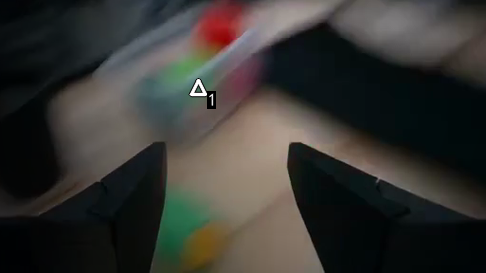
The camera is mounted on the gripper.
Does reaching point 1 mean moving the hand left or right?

left

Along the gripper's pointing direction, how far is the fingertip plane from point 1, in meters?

0.191

